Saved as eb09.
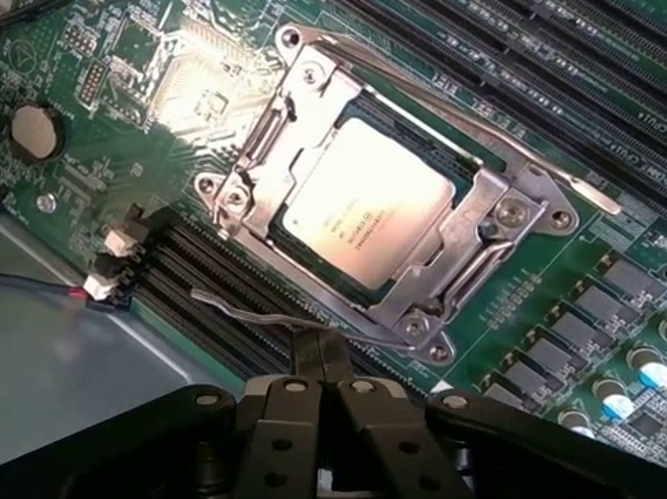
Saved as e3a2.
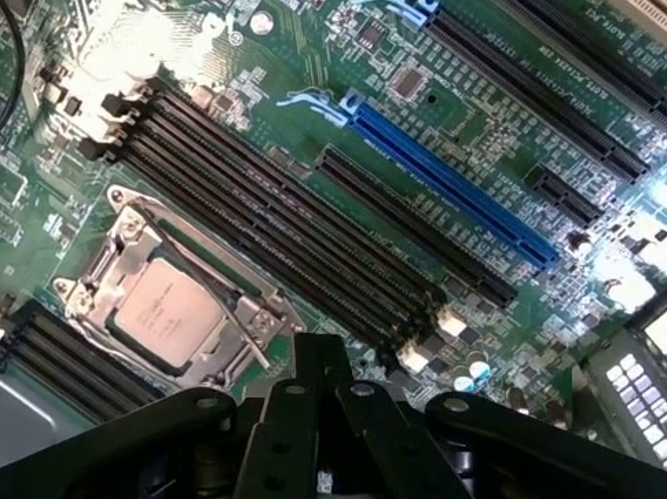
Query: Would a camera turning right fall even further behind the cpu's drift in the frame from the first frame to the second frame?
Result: yes
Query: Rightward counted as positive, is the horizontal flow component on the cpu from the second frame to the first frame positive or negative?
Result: positive
